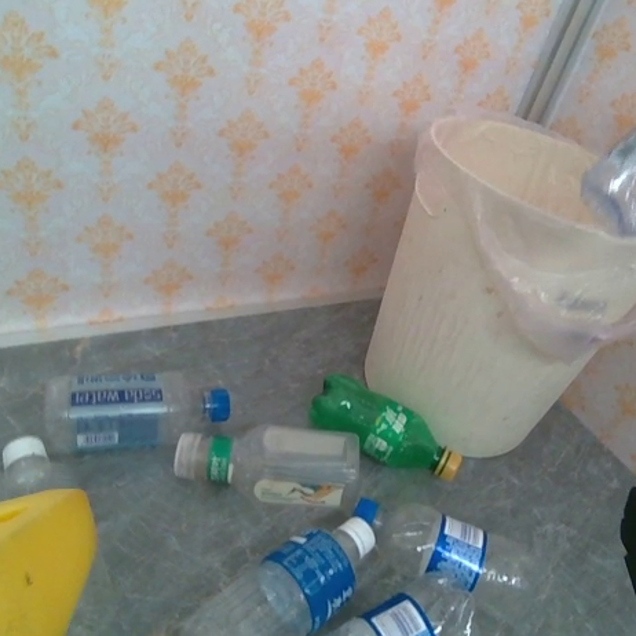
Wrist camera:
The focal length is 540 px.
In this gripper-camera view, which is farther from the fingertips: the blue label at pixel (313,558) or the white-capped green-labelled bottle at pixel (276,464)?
The white-capped green-labelled bottle
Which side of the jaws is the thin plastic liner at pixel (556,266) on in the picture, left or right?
Right
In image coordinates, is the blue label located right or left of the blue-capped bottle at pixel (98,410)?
Right
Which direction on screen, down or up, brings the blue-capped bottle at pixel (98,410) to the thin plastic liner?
Up
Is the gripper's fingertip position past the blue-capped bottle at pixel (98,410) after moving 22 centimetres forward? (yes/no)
No
